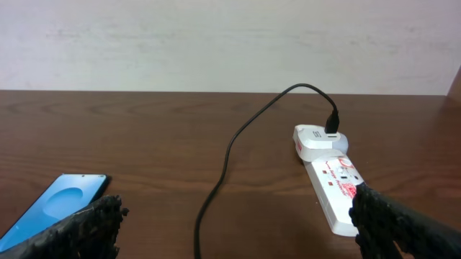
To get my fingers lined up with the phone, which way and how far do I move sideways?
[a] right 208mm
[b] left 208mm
[b] left 208mm
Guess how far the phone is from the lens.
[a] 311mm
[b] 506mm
[a] 311mm
